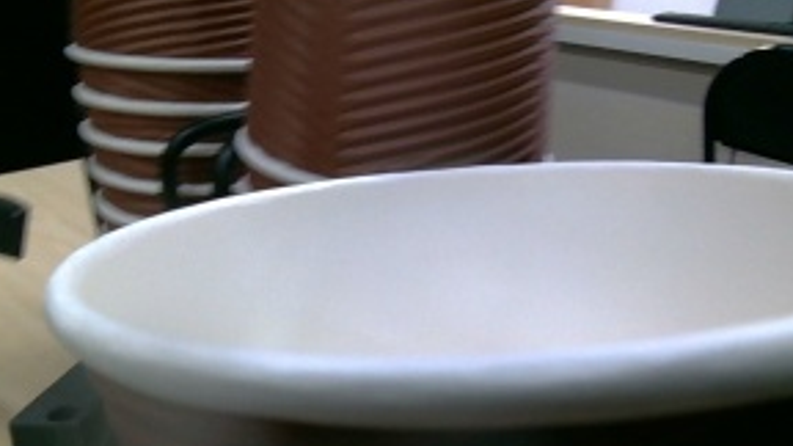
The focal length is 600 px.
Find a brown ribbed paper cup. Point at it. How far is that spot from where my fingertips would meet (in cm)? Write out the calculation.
Where the fingertips would meet: pixel (453, 323), depth ≈ 11.2 cm
Brown ribbed paper cup: pixel (406, 45), depth ≈ 12.7 cm
Forward = object depth - fingertip depth = 12.7 - 11.2 = 1.5 cm
Right of the fingertips ≈ -0.9 cm
Down from the fingertips ≈ -5.8 cm
Distance = sqrt(forward^2 + right^2 + down^2) = sqrt(1.5^2 + (-0.9)^2 + (-5.8)^2) = 6.1 cm
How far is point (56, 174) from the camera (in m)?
0.500
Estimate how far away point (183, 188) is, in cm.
20.8
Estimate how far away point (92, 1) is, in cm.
19.7
